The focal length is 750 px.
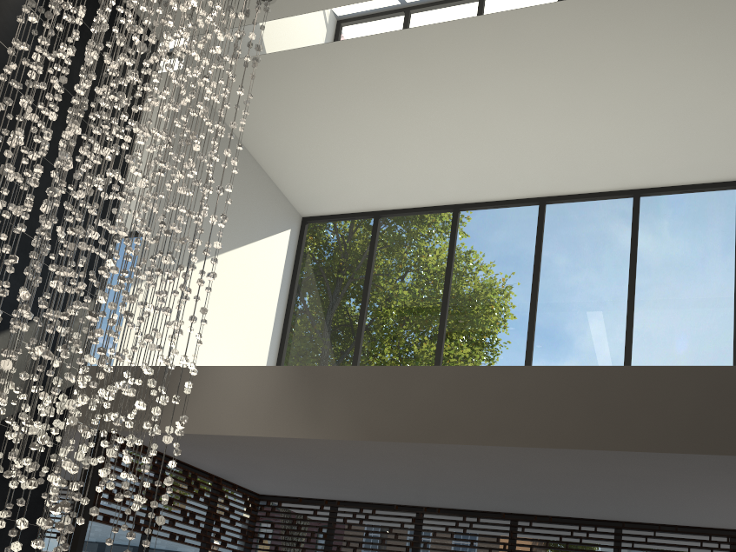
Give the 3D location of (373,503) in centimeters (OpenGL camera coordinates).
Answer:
(5, -209, -670)

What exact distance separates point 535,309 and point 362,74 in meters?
2.55

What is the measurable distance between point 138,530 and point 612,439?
359 cm

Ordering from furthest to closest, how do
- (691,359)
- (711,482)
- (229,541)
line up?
(229,541) → (691,359) → (711,482)

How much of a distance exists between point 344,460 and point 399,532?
178 centimetres

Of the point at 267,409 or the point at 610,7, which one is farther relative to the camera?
the point at 610,7

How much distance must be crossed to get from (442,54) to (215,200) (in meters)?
2.35

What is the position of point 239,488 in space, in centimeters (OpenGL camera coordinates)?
(-123, -200, -692)

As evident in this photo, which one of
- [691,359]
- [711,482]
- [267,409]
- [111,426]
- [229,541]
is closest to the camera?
[711,482]

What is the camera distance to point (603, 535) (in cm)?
593

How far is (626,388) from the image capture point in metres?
4.15

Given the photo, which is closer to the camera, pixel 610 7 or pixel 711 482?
pixel 711 482

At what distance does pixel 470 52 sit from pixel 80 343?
387 centimetres

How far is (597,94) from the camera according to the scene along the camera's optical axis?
630 cm

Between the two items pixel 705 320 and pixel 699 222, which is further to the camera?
pixel 699 222

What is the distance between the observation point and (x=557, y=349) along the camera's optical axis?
22.5ft

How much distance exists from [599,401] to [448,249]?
12.2 ft

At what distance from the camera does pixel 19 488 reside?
15.3 feet

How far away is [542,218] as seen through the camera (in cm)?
751

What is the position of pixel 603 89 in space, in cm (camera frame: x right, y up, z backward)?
(183, 141, -624)

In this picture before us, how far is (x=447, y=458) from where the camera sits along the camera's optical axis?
4.70 m

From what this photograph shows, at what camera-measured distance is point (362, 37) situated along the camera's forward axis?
6144 millimetres

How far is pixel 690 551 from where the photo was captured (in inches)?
222
